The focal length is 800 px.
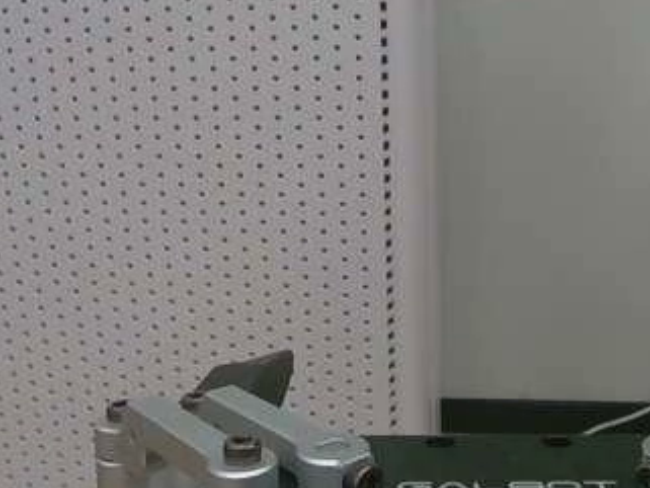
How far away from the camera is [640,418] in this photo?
117.9 centimetres

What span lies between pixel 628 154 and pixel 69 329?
0.768 m

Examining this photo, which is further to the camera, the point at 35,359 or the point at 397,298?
the point at 35,359

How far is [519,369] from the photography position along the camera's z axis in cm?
122.4

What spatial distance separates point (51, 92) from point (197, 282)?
0.194 metres

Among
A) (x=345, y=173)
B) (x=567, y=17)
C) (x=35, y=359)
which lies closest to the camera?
(x=345, y=173)

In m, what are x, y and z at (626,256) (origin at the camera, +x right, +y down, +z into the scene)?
(0.446, 0.020, 1.134)

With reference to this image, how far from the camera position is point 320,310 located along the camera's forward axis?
685mm

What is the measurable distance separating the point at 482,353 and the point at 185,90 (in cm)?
74.1

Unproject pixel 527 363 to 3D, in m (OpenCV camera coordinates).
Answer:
(0.314, 0.185, 1.219)

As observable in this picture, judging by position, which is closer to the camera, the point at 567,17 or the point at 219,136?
the point at 219,136

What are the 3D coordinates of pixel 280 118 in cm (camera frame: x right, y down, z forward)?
(-3.4, -10.0, 64.1)

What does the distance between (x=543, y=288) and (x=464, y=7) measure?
1.419 feet

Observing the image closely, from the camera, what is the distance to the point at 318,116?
0.635 m

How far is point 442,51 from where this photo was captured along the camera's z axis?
1.101 m

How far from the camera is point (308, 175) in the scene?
2.138 feet

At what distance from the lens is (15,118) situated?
0.686 metres

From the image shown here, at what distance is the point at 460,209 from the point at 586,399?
361mm

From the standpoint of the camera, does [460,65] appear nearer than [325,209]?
No

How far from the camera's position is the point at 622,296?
1154mm

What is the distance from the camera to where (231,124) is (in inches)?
25.63

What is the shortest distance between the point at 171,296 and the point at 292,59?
230 millimetres

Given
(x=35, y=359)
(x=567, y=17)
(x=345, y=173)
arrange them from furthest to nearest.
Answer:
(x=567, y=17) > (x=35, y=359) > (x=345, y=173)
